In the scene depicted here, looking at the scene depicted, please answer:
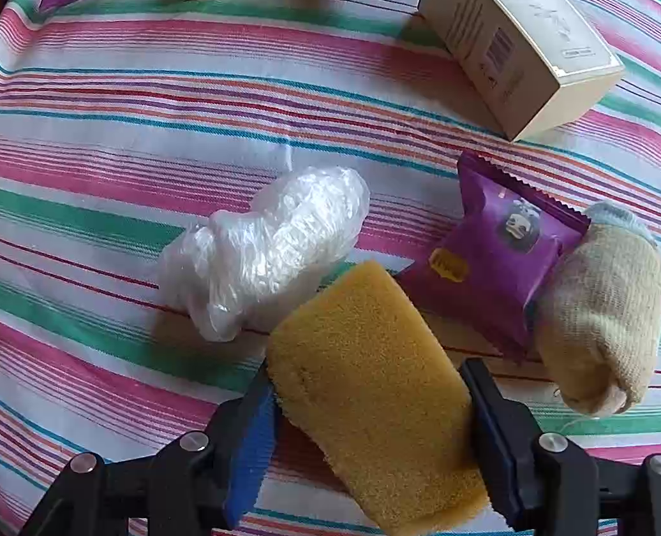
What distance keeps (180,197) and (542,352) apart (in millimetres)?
155

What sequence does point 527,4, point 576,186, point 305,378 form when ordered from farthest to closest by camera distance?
point 576,186, point 527,4, point 305,378

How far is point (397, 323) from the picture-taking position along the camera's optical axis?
0.106 m

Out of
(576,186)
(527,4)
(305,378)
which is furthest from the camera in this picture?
(576,186)

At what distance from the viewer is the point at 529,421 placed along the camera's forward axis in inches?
3.20

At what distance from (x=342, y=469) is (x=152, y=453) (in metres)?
0.086

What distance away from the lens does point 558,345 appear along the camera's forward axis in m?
0.115

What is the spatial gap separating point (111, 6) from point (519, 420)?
29.5 centimetres

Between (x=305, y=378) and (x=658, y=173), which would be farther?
(x=658, y=173)

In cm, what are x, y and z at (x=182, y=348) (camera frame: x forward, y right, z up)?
(14.3, -5.8, -3.1)

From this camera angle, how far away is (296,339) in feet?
0.359

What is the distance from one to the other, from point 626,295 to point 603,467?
0.069 m

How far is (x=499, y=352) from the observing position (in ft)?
0.471

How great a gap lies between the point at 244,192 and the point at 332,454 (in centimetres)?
10.7

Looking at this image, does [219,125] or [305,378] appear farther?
[219,125]

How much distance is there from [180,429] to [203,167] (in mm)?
108

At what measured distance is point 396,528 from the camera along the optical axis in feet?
0.290

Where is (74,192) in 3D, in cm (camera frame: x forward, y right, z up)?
(15.6, -12.3, 3.5)

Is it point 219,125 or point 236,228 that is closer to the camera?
point 236,228

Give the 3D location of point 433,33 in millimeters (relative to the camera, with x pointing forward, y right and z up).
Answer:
(179, 53, 127)

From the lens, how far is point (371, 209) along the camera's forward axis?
0.158m

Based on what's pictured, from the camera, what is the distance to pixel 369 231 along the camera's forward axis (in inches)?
6.13

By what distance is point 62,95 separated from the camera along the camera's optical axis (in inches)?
6.58
